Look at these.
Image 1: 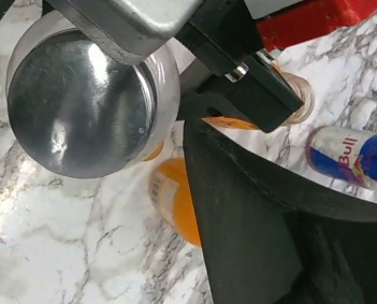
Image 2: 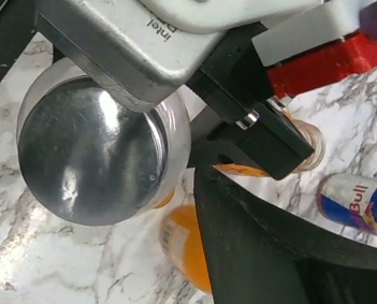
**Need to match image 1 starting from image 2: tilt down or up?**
Down.

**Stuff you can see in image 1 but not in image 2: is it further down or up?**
Down.

